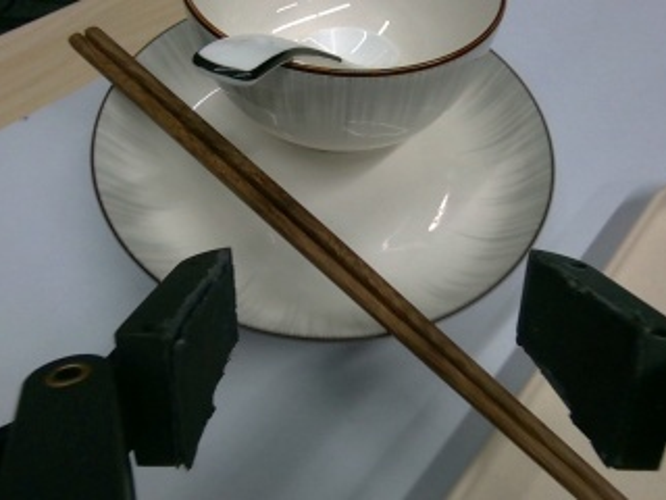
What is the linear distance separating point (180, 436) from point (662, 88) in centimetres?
30.8

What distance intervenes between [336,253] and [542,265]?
7.0cm

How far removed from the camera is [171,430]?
0.223ft

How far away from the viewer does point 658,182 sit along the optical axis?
21.9 cm

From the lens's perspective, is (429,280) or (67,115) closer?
(429,280)

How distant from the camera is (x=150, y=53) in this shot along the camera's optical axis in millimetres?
196

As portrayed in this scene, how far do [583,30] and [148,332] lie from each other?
0.319 metres

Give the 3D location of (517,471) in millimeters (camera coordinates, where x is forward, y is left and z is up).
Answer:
(149, -61, -74)

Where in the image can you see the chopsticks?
[315, 236]

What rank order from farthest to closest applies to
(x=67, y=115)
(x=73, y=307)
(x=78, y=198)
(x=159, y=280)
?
1. (x=67, y=115)
2. (x=78, y=198)
3. (x=73, y=307)
4. (x=159, y=280)

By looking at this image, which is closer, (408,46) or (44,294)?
(44,294)

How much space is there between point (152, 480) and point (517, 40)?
290 mm

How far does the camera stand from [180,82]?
20.5cm

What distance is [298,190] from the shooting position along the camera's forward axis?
0.198 meters

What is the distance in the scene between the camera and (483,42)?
0.147m

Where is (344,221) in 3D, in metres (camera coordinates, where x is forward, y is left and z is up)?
(0.193, -0.005, 0.012)

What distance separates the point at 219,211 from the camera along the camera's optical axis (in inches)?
7.33

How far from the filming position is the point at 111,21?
11.20 inches
